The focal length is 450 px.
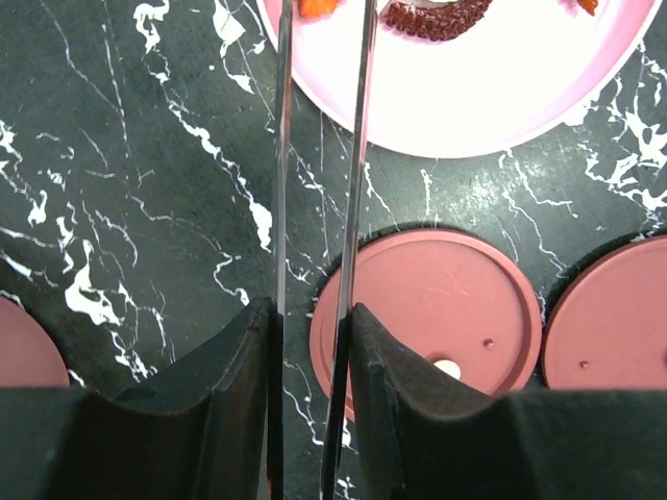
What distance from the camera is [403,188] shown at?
0.270 meters

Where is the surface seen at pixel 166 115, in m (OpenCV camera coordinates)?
(-0.095, -0.077, 0.253)

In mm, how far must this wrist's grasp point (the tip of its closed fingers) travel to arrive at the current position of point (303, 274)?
135

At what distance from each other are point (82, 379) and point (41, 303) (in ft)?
0.195

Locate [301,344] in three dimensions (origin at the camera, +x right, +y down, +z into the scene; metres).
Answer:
(-0.021, 0.062, 0.297)

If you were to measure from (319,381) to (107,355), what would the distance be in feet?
0.470

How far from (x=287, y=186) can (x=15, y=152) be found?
0.528ft

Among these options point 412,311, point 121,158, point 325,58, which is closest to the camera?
point 325,58

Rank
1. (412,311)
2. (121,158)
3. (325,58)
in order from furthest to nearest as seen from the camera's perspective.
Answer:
1. (412,311)
2. (121,158)
3. (325,58)

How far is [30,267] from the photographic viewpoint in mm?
276

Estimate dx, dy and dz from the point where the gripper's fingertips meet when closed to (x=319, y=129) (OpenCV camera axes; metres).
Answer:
(0.000, -0.088, 0.109)

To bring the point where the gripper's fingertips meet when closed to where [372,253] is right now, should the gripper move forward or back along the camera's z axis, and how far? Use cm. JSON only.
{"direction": "forward", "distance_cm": 12.0}

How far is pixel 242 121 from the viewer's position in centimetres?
25.5

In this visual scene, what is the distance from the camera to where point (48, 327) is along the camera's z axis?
0.288 m

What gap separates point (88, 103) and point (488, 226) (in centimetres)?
24.5

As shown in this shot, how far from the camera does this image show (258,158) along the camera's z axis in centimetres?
26.2

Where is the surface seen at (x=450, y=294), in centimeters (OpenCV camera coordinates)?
(7.4, 2.8, 28.7)

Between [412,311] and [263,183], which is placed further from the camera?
[412,311]

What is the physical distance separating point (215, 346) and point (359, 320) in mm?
39

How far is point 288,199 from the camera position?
26.9cm

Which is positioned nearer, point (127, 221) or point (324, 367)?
point (127, 221)

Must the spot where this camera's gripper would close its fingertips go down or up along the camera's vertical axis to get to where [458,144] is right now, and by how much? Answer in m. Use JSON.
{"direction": "up", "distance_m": 0.075}

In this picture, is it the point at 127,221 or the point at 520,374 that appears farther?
the point at 520,374

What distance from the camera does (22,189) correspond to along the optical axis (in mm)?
261

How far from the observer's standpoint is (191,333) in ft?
0.961

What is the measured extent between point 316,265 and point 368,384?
20.4 cm

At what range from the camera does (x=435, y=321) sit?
0.959ft
